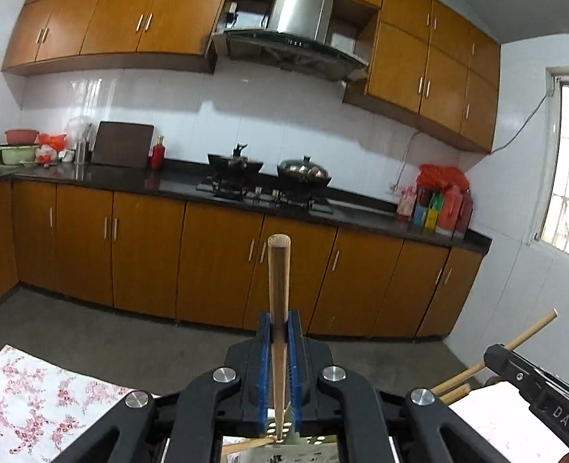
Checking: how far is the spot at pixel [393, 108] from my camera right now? 5.0 ft.
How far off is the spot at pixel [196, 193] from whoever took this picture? 4.2 ft.
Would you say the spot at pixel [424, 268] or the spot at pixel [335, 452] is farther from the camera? The spot at pixel [424, 268].
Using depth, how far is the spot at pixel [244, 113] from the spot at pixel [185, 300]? 3.9 ft.
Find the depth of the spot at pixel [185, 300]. 4.6 ft.
